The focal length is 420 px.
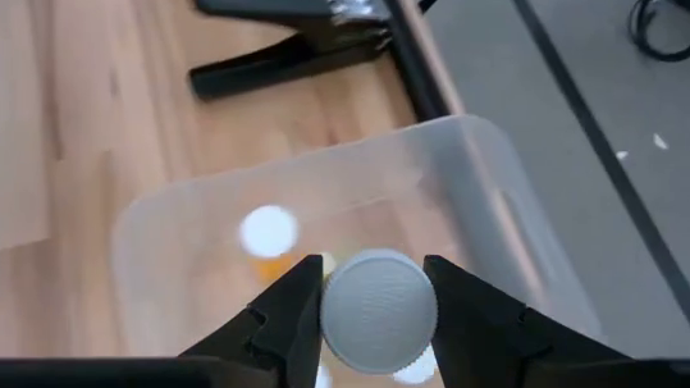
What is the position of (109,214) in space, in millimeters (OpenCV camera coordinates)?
(-146, 13, 254)

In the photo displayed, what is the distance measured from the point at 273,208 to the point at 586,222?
1293 mm

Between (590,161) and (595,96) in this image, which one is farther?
(595,96)

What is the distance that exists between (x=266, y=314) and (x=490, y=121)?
1.364 m

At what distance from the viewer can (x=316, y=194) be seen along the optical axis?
0.280 metres

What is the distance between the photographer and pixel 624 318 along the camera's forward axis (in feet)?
3.794

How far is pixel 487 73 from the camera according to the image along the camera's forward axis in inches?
54.84

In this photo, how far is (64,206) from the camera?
25.1 centimetres

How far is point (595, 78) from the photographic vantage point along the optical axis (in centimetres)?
145.6

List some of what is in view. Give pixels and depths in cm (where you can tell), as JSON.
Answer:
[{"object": "clear bin", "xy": [496, 197]}, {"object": "white-capped medicine bottle", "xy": [378, 311], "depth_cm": 8.6}]

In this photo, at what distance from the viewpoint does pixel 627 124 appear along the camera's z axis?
140.4 cm

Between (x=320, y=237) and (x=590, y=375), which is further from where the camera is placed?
(x=320, y=237)

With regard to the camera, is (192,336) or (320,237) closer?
(192,336)

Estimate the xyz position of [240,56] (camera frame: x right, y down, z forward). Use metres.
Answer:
(-0.075, -0.098, 0.296)

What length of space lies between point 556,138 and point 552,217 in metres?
0.274

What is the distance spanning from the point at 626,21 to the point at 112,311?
194.8 cm

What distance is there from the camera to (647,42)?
1515 mm

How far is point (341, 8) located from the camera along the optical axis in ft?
0.874
